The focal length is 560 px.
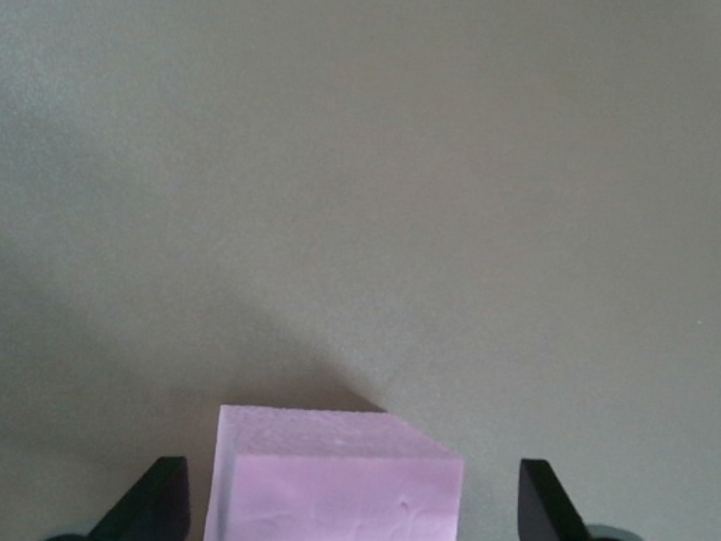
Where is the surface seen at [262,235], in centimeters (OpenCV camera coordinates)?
(-3.3, -1.2, 18.9)

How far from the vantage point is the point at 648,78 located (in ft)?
0.785

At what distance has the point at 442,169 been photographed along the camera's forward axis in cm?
20.9

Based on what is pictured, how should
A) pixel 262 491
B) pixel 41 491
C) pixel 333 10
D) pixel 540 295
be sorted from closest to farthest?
1. pixel 262 491
2. pixel 41 491
3. pixel 333 10
4. pixel 540 295

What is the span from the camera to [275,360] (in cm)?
18.9

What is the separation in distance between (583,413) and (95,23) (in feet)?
0.737

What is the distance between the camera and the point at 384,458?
0.456 feet

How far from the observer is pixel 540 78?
223 mm

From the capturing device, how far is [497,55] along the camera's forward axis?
218 mm

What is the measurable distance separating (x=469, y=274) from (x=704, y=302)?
120 mm

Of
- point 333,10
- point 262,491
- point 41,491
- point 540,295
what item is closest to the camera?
point 262,491

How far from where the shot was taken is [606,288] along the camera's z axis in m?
0.229

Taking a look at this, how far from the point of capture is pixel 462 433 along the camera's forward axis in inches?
8.16

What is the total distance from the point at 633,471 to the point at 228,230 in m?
0.193

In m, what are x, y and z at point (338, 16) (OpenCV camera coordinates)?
(-0.007, -0.090, 0.200)

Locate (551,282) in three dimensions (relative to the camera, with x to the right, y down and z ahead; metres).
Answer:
(0.077, 0.005, 0.221)

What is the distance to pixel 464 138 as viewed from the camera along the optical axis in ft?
0.696

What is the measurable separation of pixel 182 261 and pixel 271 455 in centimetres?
7.8

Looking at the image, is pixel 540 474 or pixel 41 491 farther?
pixel 41 491

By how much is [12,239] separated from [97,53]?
6.2 centimetres

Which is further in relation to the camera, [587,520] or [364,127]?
[587,520]

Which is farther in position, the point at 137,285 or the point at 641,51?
the point at 641,51

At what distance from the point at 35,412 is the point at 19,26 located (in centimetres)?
11.5
